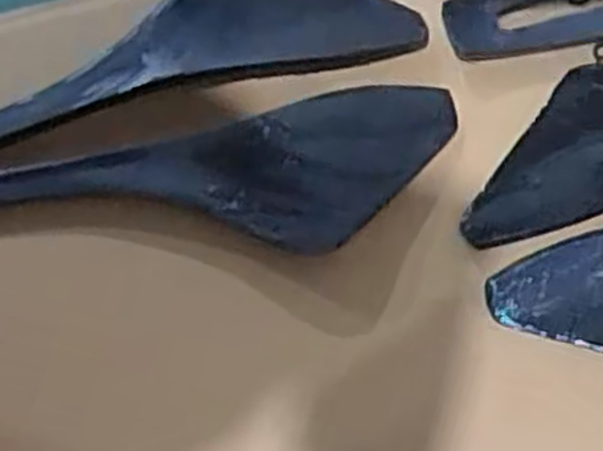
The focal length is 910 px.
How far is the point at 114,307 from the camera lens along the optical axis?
1.150ft

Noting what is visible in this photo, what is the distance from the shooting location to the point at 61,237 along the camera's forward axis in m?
0.357

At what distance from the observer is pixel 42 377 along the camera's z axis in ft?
1.113

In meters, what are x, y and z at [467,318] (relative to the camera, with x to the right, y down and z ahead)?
(0.065, 0.036, 0.356)

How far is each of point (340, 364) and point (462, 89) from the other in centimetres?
12.9

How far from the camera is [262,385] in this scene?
0.343m

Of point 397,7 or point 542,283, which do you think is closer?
point 542,283

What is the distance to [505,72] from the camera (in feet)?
1.294

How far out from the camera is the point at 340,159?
14.19 inches

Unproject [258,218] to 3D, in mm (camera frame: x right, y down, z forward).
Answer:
(-16, -2, 346)

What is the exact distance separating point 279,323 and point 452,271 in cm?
7.2

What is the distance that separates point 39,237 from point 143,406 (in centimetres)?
7.9

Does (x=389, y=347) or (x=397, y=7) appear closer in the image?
(x=389, y=347)

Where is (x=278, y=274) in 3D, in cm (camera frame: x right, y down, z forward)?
(-0.9, 1.9, 35.7)

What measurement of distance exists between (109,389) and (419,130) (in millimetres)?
161

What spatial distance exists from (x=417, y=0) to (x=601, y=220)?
0.404ft

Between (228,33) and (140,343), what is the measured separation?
0.130 metres

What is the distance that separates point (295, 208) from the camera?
1.149 ft

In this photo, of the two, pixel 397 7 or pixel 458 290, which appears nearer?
pixel 458 290

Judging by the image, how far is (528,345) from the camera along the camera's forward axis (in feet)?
1.161

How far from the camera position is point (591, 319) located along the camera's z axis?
13.56 inches
